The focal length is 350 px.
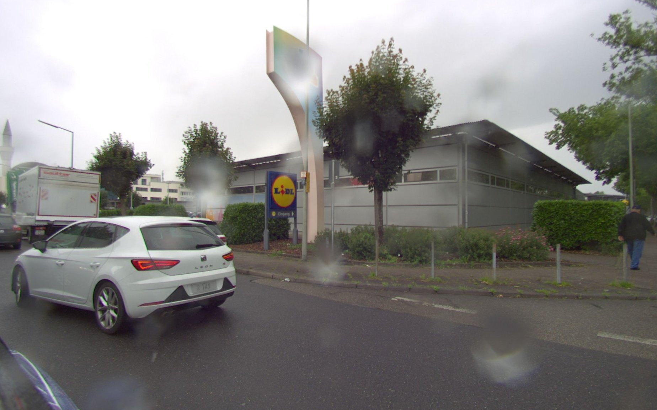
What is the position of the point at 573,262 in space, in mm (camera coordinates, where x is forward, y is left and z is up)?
(9957, -6834, -1549)

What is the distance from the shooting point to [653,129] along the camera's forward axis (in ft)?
67.0

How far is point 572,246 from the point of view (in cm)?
1252

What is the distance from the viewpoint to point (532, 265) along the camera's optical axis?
9.43 meters

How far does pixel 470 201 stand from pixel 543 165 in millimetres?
13878

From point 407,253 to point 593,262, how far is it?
17.1 ft

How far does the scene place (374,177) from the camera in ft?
38.8

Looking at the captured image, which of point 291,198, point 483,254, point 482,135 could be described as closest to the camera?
point 483,254

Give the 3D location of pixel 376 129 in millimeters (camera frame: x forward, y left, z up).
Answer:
(11026, -1479, 2291)

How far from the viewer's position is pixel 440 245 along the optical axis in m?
9.74

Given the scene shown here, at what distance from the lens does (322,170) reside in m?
15.6

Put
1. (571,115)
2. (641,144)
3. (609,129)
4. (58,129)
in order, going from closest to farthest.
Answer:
(641,144), (609,129), (571,115), (58,129)

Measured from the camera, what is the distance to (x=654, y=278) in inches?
313

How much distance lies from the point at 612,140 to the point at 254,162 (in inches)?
914

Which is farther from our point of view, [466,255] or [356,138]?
[356,138]

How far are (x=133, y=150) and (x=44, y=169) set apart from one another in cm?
1243

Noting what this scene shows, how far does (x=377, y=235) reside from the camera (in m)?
13.3

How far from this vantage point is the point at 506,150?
20.0 m

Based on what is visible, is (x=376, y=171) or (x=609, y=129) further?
(x=609, y=129)

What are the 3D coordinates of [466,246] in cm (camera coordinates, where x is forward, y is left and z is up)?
(993, -384, -112)

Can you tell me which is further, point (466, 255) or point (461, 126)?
point (461, 126)

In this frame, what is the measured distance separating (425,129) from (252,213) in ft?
26.6

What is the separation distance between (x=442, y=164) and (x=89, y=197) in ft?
57.1
